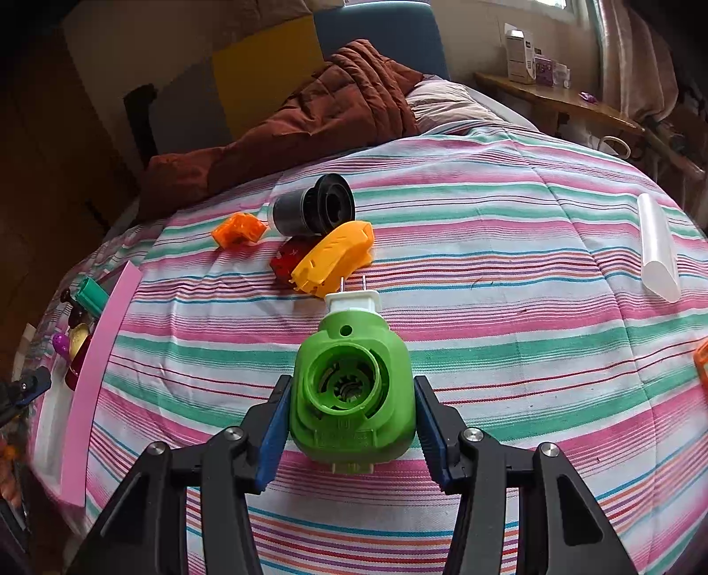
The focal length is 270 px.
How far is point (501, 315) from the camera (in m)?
0.154
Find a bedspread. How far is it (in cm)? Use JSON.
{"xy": [505, 268], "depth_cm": 17.3}
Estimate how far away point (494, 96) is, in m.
0.698
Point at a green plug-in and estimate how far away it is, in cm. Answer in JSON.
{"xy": [352, 404], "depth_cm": 9.6}
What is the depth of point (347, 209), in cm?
22.5
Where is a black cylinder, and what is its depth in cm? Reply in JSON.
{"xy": [315, 210], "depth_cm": 19.6}
